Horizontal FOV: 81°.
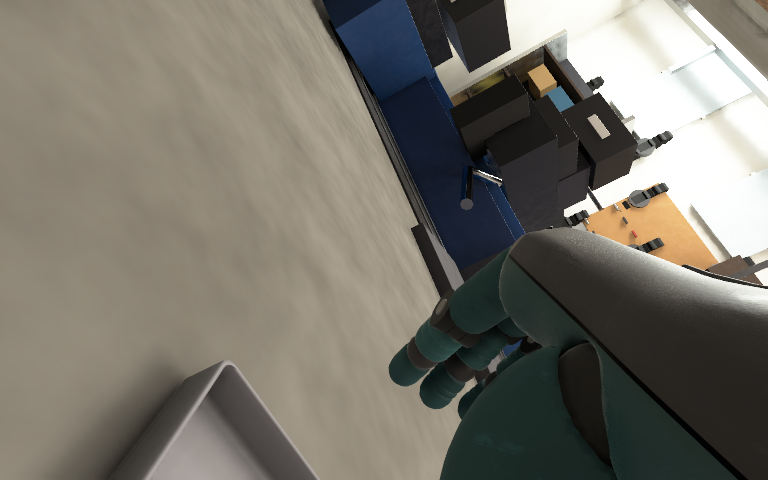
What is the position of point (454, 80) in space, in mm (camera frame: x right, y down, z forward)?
(883, -1998, 5621)

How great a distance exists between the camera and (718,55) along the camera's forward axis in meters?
4.570

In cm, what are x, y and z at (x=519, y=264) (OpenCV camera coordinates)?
(3.5, 0.6, 11.5)

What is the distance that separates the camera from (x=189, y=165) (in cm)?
42.3

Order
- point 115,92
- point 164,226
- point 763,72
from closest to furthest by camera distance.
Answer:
1. point 164,226
2. point 115,92
3. point 763,72

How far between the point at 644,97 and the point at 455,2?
370.4 cm

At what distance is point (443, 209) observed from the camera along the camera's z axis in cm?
234.1

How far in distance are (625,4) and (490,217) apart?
193.72 inches

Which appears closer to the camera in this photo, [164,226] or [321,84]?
[164,226]

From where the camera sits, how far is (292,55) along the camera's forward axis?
3.684ft

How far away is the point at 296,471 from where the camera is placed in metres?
0.312

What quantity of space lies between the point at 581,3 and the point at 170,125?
19.794ft

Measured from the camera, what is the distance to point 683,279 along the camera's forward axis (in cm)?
7.5

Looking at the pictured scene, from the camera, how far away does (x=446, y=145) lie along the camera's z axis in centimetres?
245.2

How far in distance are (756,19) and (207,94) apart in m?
6.598

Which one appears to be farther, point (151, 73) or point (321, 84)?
point (321, 84)

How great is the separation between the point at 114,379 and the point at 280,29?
3.563 ft

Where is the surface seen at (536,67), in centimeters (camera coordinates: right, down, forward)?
(161.3, -182.4, 474.6)

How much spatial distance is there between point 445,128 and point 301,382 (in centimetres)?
223.4

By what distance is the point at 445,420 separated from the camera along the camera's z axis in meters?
0.840

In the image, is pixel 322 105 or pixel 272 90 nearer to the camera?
pixel 272 90

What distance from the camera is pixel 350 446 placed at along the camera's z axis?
0.456m

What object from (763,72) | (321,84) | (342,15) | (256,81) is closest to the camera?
(256,81)
